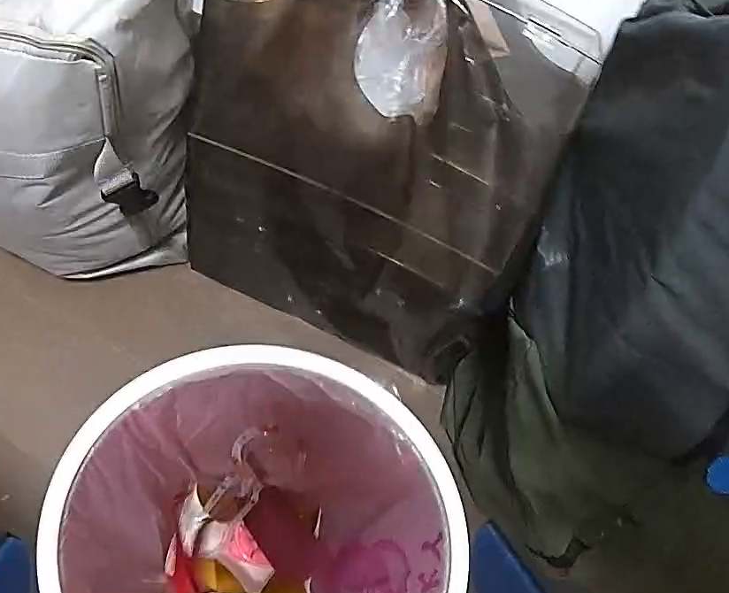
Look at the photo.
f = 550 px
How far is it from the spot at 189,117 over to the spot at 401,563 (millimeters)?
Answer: 429 millimeters.
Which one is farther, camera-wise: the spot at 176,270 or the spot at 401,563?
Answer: The spot at 176,270.
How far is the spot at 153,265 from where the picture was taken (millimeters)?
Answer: 667 millimeters.
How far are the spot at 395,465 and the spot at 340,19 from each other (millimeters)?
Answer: 340 millimeters.
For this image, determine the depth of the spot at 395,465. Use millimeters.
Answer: 355 millimeters.
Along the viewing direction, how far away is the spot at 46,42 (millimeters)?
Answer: 300 millimeters.
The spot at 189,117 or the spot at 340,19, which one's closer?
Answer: The spot at 340,19.
